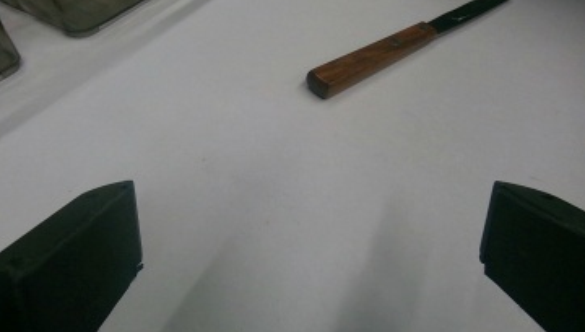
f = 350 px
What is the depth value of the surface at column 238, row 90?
About 0.184 m.
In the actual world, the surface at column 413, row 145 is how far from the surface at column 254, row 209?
About 0.087 m.
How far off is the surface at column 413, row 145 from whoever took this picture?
About 0.177 m.
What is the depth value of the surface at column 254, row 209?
About 0.142 m.
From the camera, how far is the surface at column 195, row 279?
About 0.122 m.
